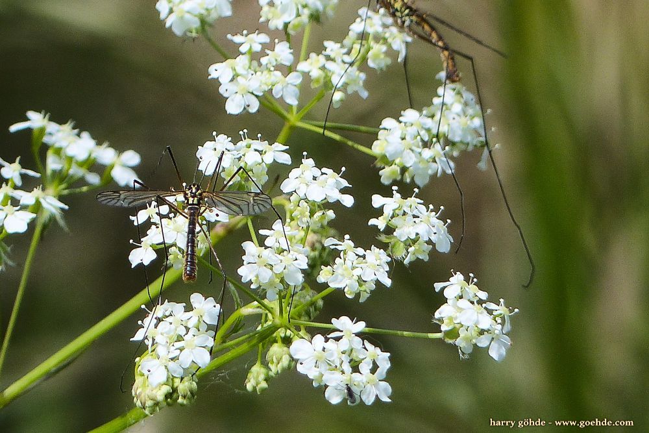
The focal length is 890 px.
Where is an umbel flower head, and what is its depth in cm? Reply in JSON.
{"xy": [172, 352], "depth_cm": 12.9}
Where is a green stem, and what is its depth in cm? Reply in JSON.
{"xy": [374, 330], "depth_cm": 13.5}
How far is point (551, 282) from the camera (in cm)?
12.9
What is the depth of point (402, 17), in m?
0.170
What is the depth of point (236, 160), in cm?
14.6
